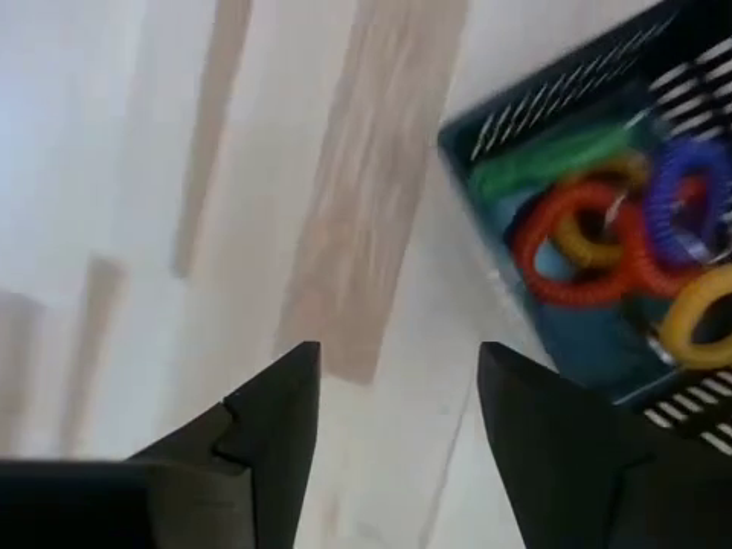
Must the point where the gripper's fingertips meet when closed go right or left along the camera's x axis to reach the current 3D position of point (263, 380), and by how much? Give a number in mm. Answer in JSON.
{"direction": "left", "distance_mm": 25}

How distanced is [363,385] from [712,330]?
0.15 metres

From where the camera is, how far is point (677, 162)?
172 millimetres

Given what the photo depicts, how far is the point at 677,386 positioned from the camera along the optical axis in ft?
0.71

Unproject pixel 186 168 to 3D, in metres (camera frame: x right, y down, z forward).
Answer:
(-0.079, -0.047, 0.217)

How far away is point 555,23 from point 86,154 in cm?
21.4

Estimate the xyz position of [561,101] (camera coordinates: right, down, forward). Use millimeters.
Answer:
(76, -67, 194)

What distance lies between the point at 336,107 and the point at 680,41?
0.434 feet

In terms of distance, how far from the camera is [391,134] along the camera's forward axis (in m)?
0.22

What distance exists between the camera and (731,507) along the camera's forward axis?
0.04 meters

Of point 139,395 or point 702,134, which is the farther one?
point 139,395

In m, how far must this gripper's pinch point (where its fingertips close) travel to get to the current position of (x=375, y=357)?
0.12

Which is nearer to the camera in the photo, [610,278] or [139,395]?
[610,278]

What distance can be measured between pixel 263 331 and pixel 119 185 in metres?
0.09

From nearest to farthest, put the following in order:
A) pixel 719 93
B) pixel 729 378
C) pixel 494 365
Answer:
pixel 494 365
pixel 719 93
pixel 729 378

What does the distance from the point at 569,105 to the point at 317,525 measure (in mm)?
214

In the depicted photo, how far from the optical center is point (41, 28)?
21.3 cm

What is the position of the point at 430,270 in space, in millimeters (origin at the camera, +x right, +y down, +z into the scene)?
(28, -2, 220)

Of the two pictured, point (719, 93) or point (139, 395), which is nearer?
point (719, 93)

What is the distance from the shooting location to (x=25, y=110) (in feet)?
0.70

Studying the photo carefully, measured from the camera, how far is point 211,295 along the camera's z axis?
22.0cm

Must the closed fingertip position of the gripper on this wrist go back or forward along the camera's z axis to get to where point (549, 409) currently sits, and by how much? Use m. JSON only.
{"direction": "back", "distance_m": 0.034}

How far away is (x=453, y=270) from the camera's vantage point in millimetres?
221

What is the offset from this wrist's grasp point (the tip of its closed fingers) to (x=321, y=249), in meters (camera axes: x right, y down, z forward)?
(-0.028, -0.030, 0.110)

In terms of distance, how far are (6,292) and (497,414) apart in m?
0.23

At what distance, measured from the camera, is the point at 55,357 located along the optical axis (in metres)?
0.22

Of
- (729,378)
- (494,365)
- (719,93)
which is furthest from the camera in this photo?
(729,378)
